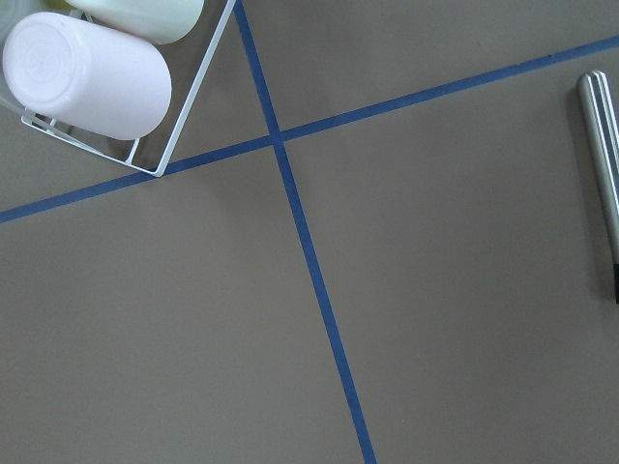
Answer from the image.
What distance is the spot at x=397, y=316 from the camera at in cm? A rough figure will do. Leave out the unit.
40
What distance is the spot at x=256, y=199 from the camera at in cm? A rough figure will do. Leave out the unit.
41
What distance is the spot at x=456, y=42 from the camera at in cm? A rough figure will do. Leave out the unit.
42
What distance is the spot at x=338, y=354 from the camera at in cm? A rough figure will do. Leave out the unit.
40
